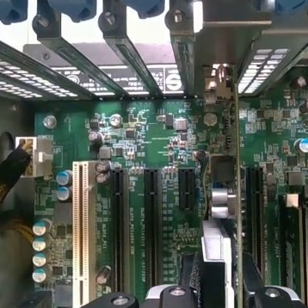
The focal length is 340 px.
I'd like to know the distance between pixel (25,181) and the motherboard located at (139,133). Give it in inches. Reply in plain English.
The distance of pixel (25,181) from the motherboard located at (139,133) is about 3.0 inches.
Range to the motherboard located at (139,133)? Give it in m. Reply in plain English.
The range from the camera to the motherboard located at (139,133) is 0.212 meters.
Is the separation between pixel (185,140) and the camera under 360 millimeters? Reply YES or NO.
YES
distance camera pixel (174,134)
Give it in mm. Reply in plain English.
The distance between the lens and pixel (174,134) is 210 millimeters.
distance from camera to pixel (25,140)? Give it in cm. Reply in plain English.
The depth of pixel (25,140) is 19.8 centimeters.
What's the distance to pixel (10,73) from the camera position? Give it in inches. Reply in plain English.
The camera sees pixel (10,73) at a depth of 5.8 inches.
